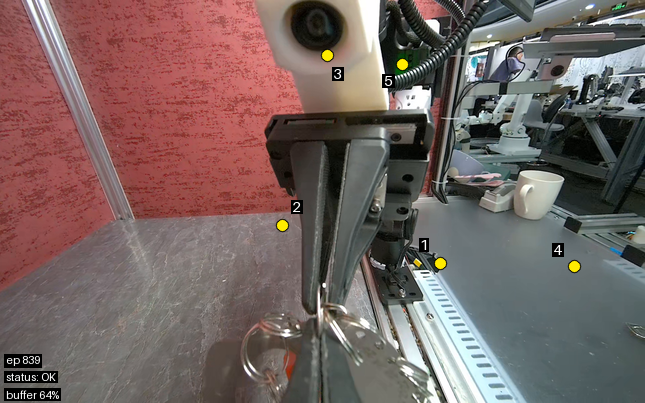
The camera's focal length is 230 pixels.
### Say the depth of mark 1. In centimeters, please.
approx. 45.7 centimetres

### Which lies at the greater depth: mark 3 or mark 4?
mark 4

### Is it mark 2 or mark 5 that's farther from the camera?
mark 2

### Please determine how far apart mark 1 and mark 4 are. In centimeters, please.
approx. 24.3 centimetres

